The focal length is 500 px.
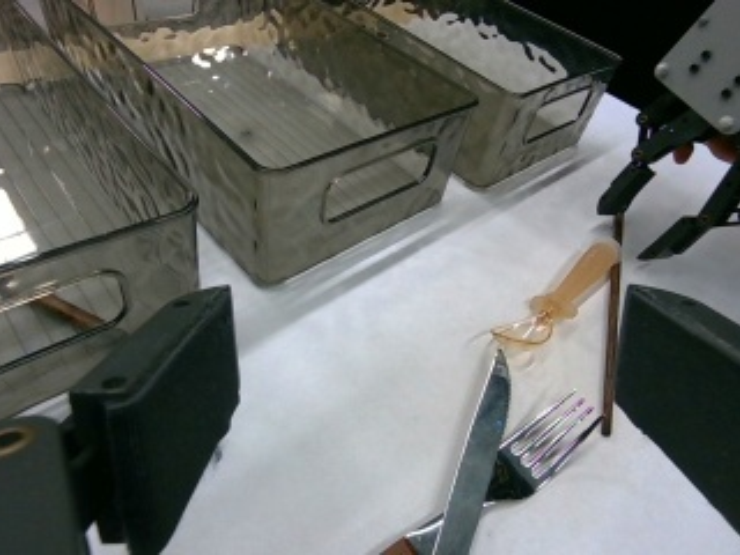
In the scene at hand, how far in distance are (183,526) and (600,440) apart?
0.612 ft

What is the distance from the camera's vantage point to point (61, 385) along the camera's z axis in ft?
0.672

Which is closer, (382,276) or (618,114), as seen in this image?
(382,276)

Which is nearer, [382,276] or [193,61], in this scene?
[382,276]

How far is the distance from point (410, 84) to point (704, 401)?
29.3 centimetres

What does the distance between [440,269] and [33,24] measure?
0.259 m

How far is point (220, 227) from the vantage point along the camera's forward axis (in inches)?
10.68

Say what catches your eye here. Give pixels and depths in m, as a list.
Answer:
- fork (546,435): 0.234 m
- wooden-handled knife (477,452): 0.217 m

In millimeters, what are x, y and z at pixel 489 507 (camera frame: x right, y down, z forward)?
(50, 96, 207)

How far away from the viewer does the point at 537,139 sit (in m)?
0.370

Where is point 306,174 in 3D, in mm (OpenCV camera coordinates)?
(-28, -46, 227)

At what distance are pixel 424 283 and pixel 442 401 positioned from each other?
77mm

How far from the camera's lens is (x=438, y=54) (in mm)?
333

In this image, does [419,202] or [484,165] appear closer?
[419,202]

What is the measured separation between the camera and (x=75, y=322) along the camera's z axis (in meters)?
0.231

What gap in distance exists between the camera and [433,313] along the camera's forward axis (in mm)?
276

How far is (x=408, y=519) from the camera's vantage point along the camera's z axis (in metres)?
0.198

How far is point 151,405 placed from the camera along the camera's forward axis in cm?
6.7
